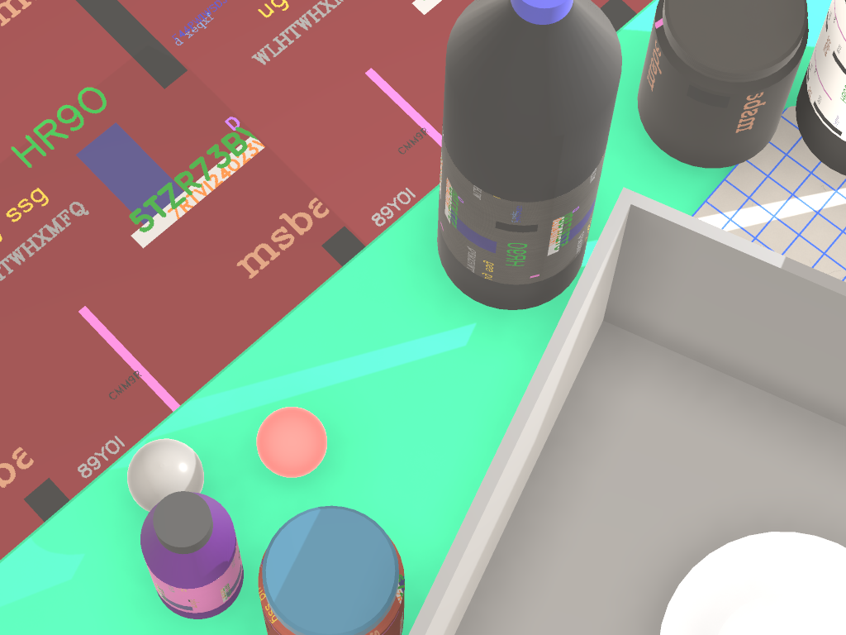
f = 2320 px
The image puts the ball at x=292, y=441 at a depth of 1.3 m.
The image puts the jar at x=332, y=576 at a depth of 1.2 m.
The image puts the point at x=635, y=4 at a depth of 2.4 m.
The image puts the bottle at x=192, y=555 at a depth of 1.2 m.
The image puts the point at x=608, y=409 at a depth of 1.3 m.
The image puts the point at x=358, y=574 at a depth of 1.2 m.
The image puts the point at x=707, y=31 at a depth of 1.3 m.
